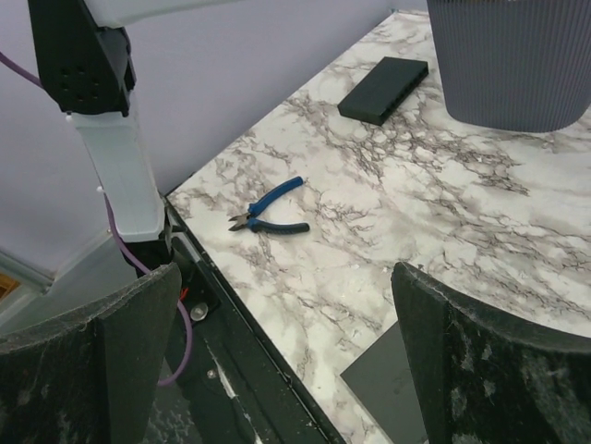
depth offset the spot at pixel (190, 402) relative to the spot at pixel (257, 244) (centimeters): -12.4
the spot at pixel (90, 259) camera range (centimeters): 75.6
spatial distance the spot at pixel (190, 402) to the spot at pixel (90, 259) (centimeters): 43.7
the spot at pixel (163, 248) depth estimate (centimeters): 51.2
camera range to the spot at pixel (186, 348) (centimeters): 50.2
